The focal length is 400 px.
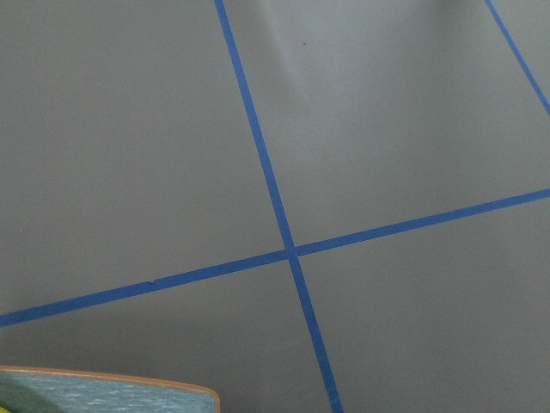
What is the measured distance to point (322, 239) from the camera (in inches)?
16.07

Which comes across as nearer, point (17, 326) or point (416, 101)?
point (17, 326)

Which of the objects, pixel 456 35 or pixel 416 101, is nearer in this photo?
pixel 416 101

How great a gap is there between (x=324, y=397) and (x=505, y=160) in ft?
1.160

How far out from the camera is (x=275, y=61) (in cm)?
47.4

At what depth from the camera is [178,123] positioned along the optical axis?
0.423 m

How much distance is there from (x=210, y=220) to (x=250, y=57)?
20.8cm

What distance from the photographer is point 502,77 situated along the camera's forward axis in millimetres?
535

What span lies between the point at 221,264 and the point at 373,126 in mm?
241

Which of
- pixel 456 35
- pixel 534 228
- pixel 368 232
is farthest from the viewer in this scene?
pixel 456 35

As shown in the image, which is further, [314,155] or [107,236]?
[314,155]

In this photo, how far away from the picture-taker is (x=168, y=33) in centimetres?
46.0

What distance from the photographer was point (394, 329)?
1.279 ft

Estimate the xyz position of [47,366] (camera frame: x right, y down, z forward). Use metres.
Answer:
(-0.187, 0.130, 0.327)

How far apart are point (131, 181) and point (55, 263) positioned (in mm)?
101

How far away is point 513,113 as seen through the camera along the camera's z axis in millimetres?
516

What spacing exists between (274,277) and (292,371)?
3.37 inches

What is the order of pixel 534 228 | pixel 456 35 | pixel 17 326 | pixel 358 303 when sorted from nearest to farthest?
pixel 17 326 < pixel 358 303 < pixel 534 228 < pixel 456 35

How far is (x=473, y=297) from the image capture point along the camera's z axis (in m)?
0.417

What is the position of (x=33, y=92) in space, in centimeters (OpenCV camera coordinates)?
(-24.6, -11.8, 40.5)

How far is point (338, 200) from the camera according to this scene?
427mm

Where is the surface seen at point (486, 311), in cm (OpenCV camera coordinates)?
(22.0, 10.7, 41.5)

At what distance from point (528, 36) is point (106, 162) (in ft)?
1.962
